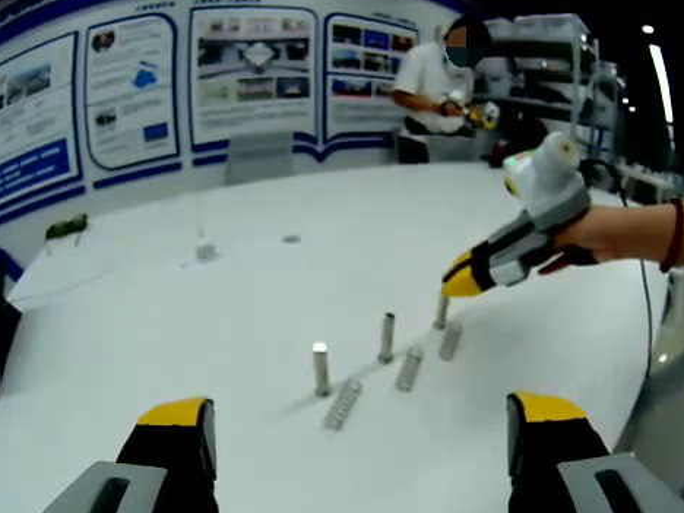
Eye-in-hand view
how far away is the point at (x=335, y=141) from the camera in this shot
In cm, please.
It's roughly 241.9 cm from the lens.
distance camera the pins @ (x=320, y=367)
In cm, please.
Close to 25.4 cm.
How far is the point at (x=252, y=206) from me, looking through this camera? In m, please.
Around 0.822 m.
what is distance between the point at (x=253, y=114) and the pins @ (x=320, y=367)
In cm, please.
roughly 217.6 cm
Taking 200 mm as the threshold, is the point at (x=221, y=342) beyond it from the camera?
Yes.
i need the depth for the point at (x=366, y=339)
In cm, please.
It's 34.3 cm away.
